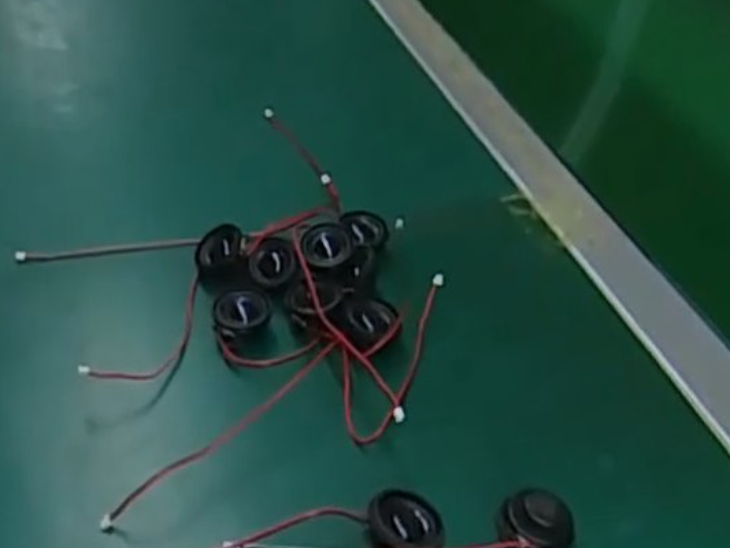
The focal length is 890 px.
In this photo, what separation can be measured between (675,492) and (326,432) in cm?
16.0

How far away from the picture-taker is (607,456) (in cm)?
43.1

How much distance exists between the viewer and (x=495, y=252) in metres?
0.524

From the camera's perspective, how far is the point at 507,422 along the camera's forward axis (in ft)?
1.433

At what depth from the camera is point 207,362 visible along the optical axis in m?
0.451

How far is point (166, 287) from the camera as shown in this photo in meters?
0.490

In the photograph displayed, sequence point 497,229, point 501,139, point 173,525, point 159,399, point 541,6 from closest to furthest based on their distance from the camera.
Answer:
1. point 173,525
2. point 159,399
3. point 497,229
4. point 501,139
5. point 541,6

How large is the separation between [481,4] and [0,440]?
2.958 ft

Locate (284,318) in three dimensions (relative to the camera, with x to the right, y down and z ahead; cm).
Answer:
(-4.2, 2.3, 45.9)

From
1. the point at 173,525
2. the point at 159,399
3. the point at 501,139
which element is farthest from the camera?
the point at 501,139

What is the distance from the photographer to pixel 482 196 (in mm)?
585

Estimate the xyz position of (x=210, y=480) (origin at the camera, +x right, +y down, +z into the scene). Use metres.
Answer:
(-0.073, 0.097, 0.413)

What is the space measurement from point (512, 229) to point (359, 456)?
0.186 meters

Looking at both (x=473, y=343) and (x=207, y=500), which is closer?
(x=207, y=500)

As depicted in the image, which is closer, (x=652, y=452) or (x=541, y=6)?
(x=652, y=452)

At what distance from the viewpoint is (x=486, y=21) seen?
46.55 inches

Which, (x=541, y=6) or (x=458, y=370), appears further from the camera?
(x=541, y=6)

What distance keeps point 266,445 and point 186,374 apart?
0.058 metres

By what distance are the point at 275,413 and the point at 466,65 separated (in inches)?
15.71

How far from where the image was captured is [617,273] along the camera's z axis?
1.756 ft

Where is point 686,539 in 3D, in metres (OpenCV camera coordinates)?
(0.137, 0.114, 0.402)

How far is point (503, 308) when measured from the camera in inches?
19.08

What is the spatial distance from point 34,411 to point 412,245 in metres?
0.225
